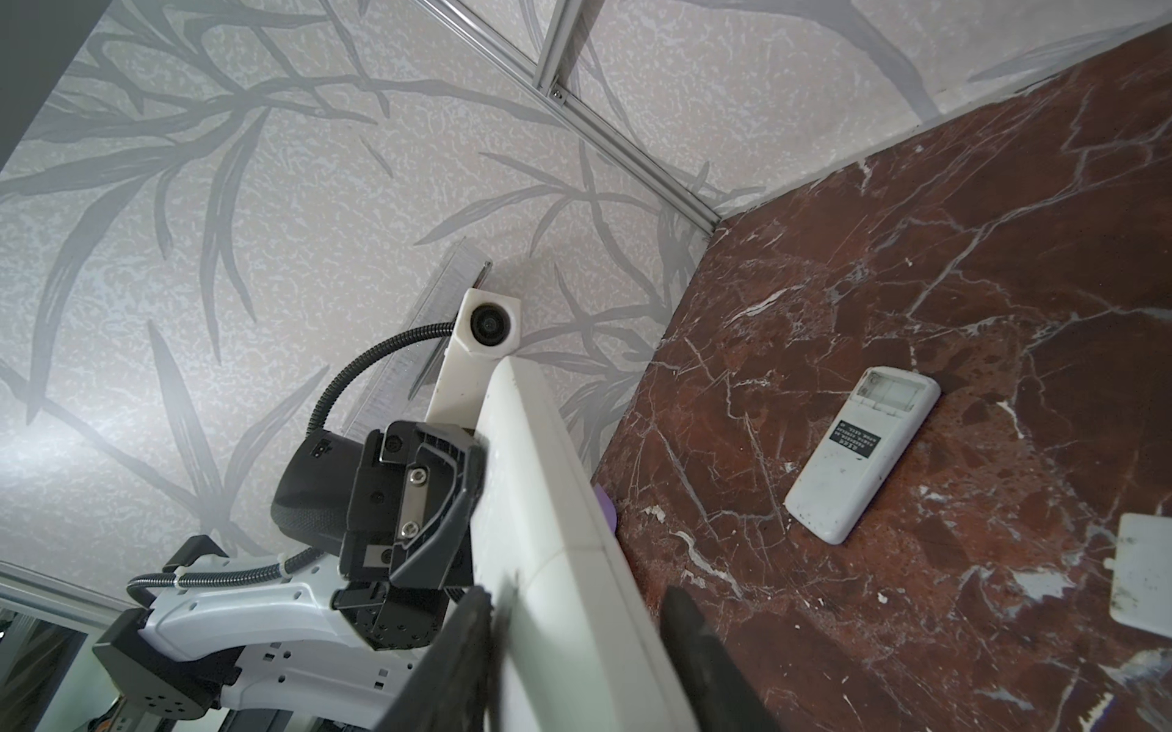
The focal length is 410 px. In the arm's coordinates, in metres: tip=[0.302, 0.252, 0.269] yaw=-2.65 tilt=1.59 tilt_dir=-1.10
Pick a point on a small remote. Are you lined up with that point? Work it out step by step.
Small remote: pixel (893, 398)
Spot straight below the gripper: below the picture
Offset right in the picture ≈ 0.086 m
Offset up in the picture ≈ 0.208 m
Picture right, in the arm's axes = (cos(yaw), sin(yaw)) = (cos(-2.65), sin(-2.65)) = (-0.882, -0.472)
Picture up, in the arm's axes = (-sin(yaw), cos(yaw)) = (0.472, -0.882)
Move = offset right × picture right + offset up × picture up = 0.086 × (-0.882, -0.472) + 0.208 × (0.472, -0.882) = (0.022, -0.224) m
New position = tip + move = (0.302, 0.252) + (0.022, -0.224) = (0.324, 0.028) m
Distance to move = √(0.022² + (-0.224)²) = 0.225 m
Lined up (within 0.02 m)? 0.225 ≥ 0.02, so no
